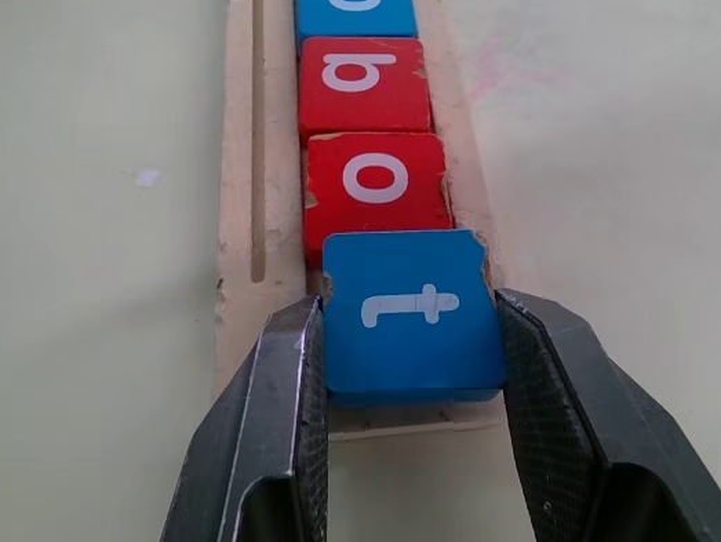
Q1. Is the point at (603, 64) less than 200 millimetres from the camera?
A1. Yes

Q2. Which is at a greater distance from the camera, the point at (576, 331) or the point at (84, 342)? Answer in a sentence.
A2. Checking the point at (576, 331) against the point at (84, 342), the farther from the camera turns out to be the point at (84, 342).

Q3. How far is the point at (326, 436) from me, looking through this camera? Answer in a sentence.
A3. In this image, the depth of the point at (326, 436) is roughly 82 millimetres.

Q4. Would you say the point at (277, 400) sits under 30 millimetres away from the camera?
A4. No

